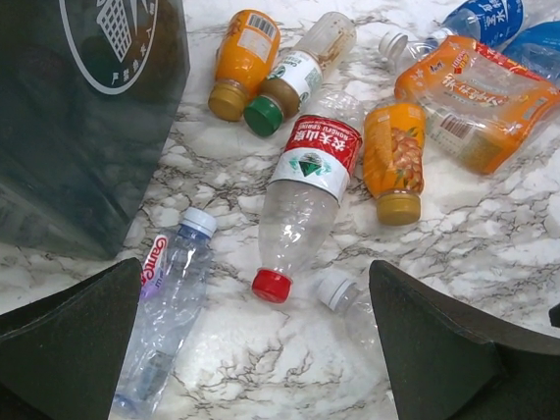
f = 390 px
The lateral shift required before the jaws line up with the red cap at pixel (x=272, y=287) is 0.7 cm right.
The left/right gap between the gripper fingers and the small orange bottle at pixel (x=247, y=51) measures 1.9 cm left.
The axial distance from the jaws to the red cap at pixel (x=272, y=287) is 7.9 cm.
